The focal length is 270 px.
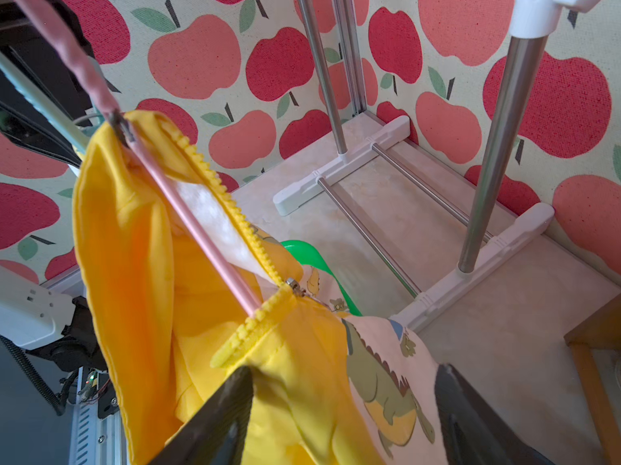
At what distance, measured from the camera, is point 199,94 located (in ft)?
2.12

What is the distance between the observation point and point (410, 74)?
1.908ft

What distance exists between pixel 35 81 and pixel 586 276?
645mm

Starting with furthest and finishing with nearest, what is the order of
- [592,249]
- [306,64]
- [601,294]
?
1. [306,64]
2. [592,249]
3. [601,294]

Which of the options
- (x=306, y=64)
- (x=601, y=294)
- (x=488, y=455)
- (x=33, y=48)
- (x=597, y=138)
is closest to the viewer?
(x=488, y=455)

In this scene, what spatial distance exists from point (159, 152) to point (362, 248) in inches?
18.52

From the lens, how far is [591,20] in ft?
0.91

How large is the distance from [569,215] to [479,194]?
0.28 m

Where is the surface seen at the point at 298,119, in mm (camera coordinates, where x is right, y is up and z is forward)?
(-29, 306, 786)

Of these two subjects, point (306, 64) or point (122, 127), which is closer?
point (122, 127)

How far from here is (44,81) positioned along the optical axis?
16.8 centimetres

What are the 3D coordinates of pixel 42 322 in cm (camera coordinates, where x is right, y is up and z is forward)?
(-36.7, -11.6, 42.4)

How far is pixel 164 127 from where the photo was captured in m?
0.10

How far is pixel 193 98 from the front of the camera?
2.119 feet

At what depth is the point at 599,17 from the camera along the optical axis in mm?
271

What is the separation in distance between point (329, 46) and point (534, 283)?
0.66m

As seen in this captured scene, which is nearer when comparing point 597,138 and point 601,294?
point 597,138

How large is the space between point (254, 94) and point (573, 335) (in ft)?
2.48

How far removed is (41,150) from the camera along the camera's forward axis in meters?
0.20

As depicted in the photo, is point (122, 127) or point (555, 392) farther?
point (555, 392)

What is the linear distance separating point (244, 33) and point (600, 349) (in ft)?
2.67

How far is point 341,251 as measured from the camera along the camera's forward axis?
0.55 meters

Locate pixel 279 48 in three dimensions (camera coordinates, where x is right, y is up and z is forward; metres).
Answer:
(-0.070, 0.408, 0.649)
